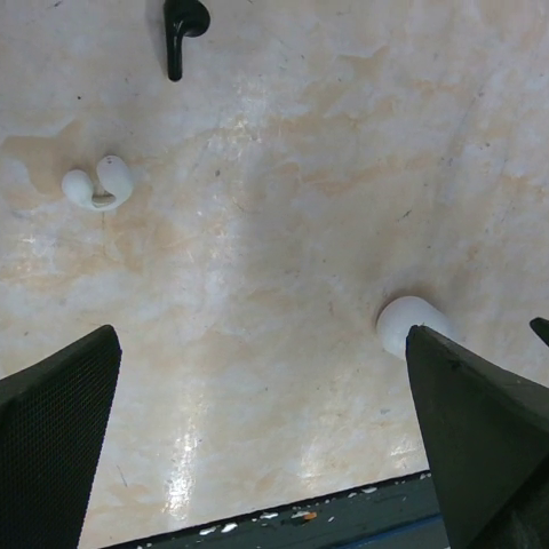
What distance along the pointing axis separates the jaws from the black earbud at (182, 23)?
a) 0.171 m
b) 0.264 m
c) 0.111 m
c
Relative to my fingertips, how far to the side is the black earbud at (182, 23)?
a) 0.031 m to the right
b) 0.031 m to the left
b
